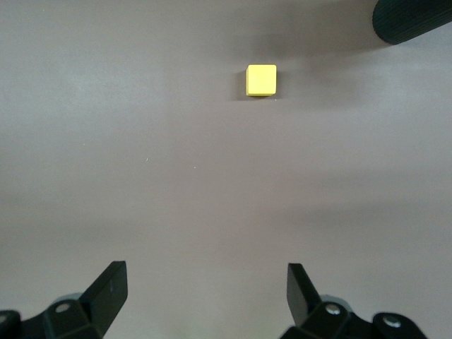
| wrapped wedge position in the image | Not in frame. |
| block position in the image | [261, 80] |
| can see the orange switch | No. |
